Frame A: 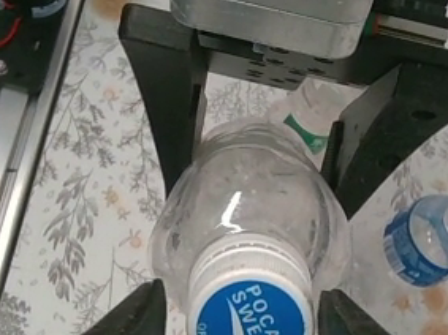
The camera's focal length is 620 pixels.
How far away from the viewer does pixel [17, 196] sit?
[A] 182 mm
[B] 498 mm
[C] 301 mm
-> [B]
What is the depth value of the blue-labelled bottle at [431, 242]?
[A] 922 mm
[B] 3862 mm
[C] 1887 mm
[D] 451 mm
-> [D]
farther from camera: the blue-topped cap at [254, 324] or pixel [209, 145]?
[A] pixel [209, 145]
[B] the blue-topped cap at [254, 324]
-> [A]
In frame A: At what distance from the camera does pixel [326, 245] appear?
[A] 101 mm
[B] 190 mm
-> [B]
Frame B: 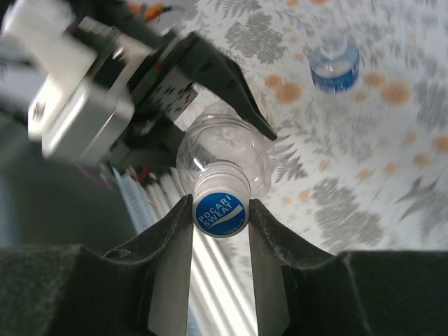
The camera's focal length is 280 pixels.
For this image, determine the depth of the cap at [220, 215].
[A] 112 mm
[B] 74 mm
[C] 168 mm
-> [A]
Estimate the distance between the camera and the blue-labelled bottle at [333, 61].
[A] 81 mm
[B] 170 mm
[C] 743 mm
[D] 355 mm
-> [D]
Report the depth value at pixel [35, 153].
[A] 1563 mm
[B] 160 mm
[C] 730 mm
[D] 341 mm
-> [C]
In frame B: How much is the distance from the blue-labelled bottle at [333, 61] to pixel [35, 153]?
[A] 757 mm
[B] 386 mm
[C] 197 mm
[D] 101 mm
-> [A]
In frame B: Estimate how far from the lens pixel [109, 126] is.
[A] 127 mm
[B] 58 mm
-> [A]
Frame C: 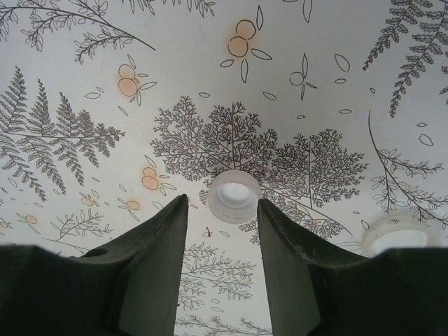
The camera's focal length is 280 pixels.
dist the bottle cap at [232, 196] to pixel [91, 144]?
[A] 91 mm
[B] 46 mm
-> [A]
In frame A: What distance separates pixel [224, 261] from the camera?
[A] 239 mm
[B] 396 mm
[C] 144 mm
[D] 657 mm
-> [C]
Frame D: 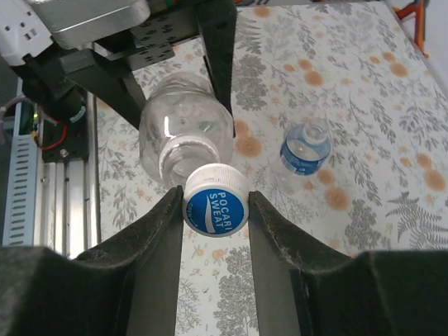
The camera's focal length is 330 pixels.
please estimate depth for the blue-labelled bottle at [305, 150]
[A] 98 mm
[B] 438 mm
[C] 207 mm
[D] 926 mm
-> [B]
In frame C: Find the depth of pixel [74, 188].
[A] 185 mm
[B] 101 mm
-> [A]
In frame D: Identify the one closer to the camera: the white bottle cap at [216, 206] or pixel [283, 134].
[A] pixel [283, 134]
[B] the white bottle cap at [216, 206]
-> [B]
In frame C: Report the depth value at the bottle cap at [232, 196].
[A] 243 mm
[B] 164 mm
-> [B]
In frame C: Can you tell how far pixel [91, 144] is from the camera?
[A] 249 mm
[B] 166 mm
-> [B]
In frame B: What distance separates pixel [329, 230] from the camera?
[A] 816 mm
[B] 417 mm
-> [B]
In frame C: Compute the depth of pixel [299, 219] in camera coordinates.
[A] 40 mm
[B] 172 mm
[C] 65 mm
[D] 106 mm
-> [B]
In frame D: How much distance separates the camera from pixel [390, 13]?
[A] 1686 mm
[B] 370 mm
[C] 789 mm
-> [C]
